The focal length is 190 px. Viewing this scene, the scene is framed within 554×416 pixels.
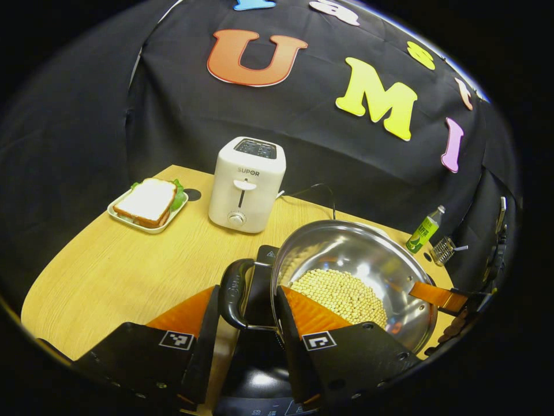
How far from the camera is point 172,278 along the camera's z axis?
20.7cm

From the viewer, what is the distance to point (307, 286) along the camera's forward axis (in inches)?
8.40

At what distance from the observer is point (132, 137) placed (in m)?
0.46

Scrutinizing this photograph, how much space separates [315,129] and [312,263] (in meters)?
0.48

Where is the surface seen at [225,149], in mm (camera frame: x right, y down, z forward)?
(-87, -116, 294)

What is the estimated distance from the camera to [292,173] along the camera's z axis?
24.11 inches

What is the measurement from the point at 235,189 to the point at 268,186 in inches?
2.11

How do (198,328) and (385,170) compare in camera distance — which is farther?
(385,170)

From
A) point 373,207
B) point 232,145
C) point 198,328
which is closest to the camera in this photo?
point 198,328

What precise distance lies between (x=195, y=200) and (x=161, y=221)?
128mm

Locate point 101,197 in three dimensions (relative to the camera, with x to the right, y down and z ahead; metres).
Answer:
(-0.586, -0.044, 0.411)

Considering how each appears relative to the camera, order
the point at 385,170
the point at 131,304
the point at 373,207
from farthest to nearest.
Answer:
the point at 373,207, the point at 385,170, the point at 131,304

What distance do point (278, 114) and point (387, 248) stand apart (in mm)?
502

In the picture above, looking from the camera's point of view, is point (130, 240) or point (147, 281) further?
point (130, 240)

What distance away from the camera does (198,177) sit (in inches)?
19.03

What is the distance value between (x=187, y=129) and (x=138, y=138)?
19.6 cm

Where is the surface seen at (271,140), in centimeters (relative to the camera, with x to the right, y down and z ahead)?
(-1.3, -24.4, 54.8)

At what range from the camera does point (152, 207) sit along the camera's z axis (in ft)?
0.87

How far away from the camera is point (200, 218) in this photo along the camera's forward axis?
33.7 cm

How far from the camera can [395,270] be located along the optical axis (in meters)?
0.27

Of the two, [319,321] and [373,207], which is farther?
[373,207]

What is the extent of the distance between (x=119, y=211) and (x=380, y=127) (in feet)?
2.59

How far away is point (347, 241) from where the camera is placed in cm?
26.2
